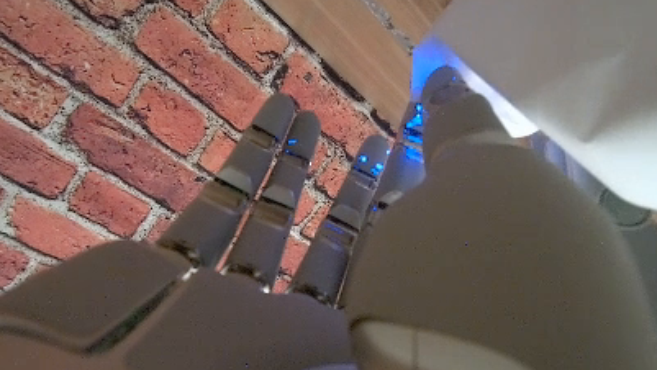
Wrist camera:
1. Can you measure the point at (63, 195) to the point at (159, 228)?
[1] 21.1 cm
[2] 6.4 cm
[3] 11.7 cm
[3] 11.7 cm
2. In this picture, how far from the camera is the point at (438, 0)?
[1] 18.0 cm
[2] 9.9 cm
[1] 18.0 cm
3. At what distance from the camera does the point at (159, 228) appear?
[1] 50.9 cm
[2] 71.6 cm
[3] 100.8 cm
[1] 50.9 cm
